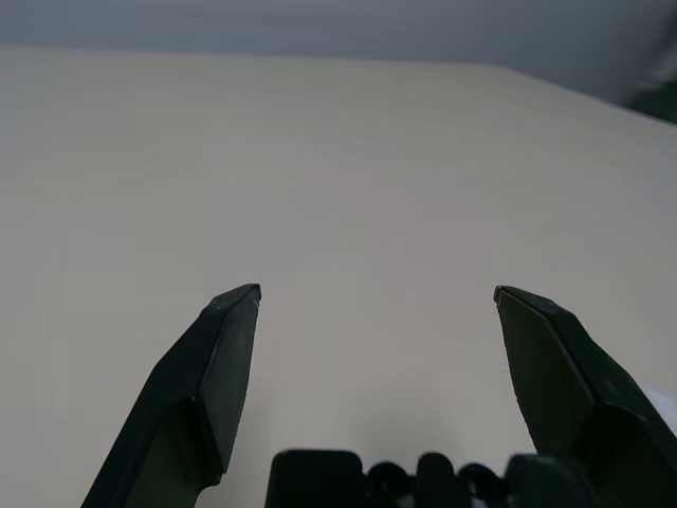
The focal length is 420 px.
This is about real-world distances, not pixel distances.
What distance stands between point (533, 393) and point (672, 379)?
199 mm

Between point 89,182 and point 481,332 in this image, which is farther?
point 89,182

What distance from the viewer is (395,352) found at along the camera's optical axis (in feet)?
0.745

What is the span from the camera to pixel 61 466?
15.9 centimetres

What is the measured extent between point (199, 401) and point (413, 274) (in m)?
0.229

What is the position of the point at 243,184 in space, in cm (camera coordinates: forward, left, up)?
(37.7, 8.5, 6.6)

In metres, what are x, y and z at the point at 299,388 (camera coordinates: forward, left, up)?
(0.201, 0.018, -0.063)

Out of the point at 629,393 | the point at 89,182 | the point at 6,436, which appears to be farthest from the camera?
the point at 89,182

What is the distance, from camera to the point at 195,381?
0.078 meters

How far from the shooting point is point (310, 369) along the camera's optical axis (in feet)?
0.695

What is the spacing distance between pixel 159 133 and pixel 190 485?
0.451 meters

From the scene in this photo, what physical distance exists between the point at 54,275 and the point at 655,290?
1.355 feet

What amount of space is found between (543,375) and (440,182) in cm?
35.9

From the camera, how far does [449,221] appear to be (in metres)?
0.362

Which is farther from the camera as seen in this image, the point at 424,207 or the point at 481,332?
the point at 424,207

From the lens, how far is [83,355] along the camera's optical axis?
0.204 metres

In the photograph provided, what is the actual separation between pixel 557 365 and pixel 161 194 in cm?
33.3

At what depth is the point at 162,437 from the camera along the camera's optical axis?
0.231ft

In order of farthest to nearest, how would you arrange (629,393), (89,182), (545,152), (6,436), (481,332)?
(545,152)
(89,182)
(481,332)
(6,436)
(629,393)

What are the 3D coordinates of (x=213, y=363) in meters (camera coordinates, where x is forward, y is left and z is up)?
(0.084, 0.025, -0.021)

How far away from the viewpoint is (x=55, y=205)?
1.029 ft

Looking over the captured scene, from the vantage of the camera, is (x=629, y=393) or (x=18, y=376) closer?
(x=629, y=393)

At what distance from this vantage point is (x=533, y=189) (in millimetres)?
441
